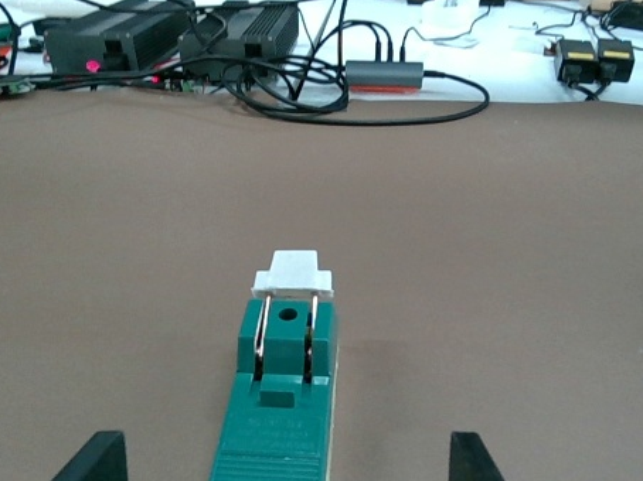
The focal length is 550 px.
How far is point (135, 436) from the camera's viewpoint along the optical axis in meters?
0.254

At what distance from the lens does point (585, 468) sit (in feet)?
0.768

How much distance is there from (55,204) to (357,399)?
307 mm

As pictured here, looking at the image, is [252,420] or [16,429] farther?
[16,429]

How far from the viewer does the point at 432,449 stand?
0.804 ft

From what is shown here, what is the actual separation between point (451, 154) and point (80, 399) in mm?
374

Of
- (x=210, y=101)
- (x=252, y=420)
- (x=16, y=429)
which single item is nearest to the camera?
(x=252, y=420)

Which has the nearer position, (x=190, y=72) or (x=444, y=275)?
(x=444, y=275)

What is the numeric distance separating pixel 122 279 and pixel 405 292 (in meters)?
0.182

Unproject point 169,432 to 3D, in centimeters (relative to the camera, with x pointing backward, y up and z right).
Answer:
(-25.6, -9.1, -7.2)

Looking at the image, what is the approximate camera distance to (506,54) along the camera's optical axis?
2.745 ft

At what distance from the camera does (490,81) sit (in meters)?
0.724

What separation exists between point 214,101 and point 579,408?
513 millimetres

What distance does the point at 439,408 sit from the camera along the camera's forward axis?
265 mm

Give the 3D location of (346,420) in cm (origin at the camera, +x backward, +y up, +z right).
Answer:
(-26.0, -8.7, 1.2)

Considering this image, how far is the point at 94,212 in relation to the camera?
431 millimetres

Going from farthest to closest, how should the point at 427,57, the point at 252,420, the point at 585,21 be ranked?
the point at 585,21 → the point at 427,57 → the point at 252,420

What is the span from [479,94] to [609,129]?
156 mm

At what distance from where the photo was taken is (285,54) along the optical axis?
68.8cm

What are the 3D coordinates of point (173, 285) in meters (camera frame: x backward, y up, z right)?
(-0.352, -0.029, -0.094)

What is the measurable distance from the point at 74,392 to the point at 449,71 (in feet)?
2.131

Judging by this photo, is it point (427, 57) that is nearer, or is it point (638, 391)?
point (638, 391)

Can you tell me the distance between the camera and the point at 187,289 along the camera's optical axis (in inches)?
13.69
